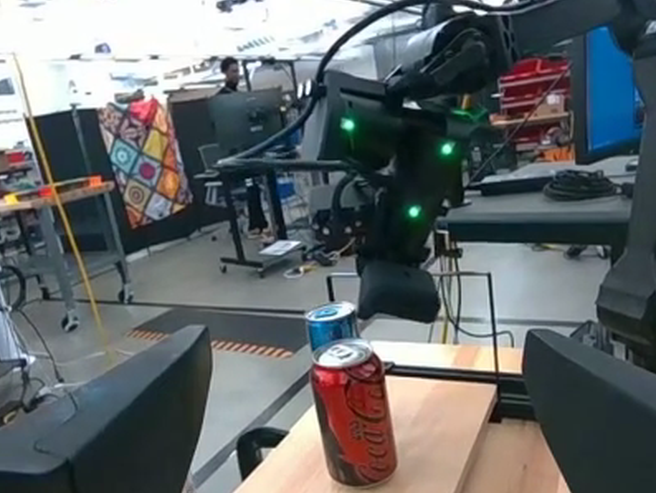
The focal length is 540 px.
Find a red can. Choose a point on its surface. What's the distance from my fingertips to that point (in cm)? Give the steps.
Where the fingertips would meet: pixel (370, 350), depth ≈ 11.0 cm
Red can: pixel (351, 394), depth ≈ 45.3 cm
Ahead = object depth - fingertip depth = 45.3 - 11.0 = 34.3 cm
Right of the fingertips ≈ 1.6 cm
Down from the fingertips ≈ 9.8 cm
Total distance = √(ahead² + right² + down²) = √(34.3² + 1.6² + 9.8²) = 35.7 cm
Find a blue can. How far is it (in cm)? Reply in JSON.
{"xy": [332, 318], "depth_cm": 53.6}
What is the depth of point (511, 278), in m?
3.604
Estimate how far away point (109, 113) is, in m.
5.328
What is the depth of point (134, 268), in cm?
548.5
